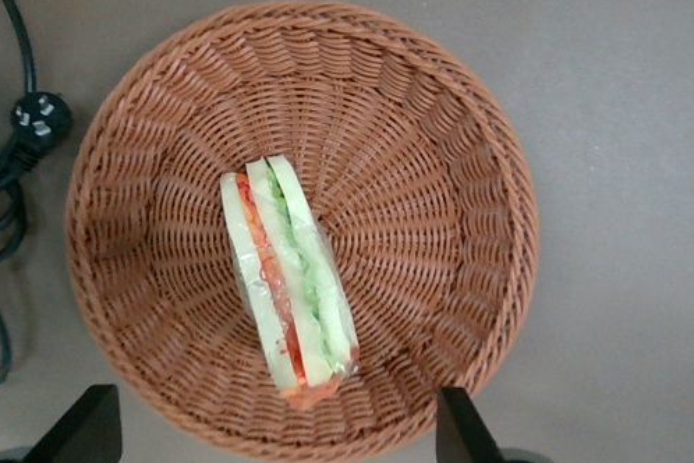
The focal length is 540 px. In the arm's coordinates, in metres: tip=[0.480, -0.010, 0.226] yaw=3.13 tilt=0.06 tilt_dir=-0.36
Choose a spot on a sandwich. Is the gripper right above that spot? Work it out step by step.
Sandwich: pixel (287, 285)
Going straight down, the gripper lands at: (312, 280)
Gap right in the image ≈ -0.014 m
Gap up in the image ≈ -0.002 m
Image right, in the arm's axes = (cos(yaw), sin(yaw)) = (cos(3.13), sin(3.13)) = (-1.000, 0.012)
Image up, in the arm's axes = (-sin(yaw), cos(yaw)) = (-0.012, -1.000)
Move = gap right × image right + gap up × image up = -0.014 × (-1.000, 0.012) + (-0.002) × (-0.012, -1.000) = (0.014, 0.002) m
New position = tip + move = (0.480, -0.010) + (0.014, 0.002) = (0.494, -0.008) m
Length of the move = √(0.014² + 0.002²) = 0.014 m
Lined up (within 0.02 m)? 0.014 < 0.02, so yes
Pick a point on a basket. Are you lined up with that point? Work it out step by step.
Basket: pixel (431, 130)
Going straight down, the gripper lands at: (312, 280)
Gap right in the image ≈ 0.075 m
Gap up in the image ≈ 0.082 m
Image right, in the arm's axes = (cos(yaw), sin(yaw)) = (cos(3.13), sin(3.13)) = (-1.000, 0.012)
Image up, in the arm's axes = (-sin(yaw), cos(yaw)) = (-0.012, -1.000)
Move = gap right × image right + gap up × image up = 0.075 × (-1.000, 0.012) + 0.082 × (-0.012, -1.000) = (-0.076, -0.081) m
New position = tip + move = (0.480, -0.010) + (-0.076, -0.081) = (0.404, -0.091) m
Length of the move = √((-0.076)² + (-0.081)²) = 0.111 m
Lined up (within 0.02 m)? 0.111 ≥ 0.02, so no
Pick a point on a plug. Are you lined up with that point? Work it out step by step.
Plug: pixel (41, 122)
Going straight down, the gripper lands at: (312, 280)
Gap right in the image ≈ -0.181 m
Gap up in the image ≈ 0.092 m
Image right, in the arm's axes = (cos(yaw), sin(yaw)) = (cos(3.13), sin(3.13)) = (-1.000, 0.012)
Image up, in the arm's axes = (-sin(yaw), cos(yaw)) = (-0.012, -1.000)
Move = gap right × image right + gap up × image up = -0.181 × (-1.000, 0.012) + 0.092 × (-0.012, -1.000) = (0.180, -0.094) m
New position = tip + move = (0.480, -0.010) + (0.180, -0.094) = (0.660, -0.104) m
Length of the move = √(0.180² + (-0.094)²) = 0.203 m
Lined up (within 0.02 m)? 0.203 ≥ 0.02, so no
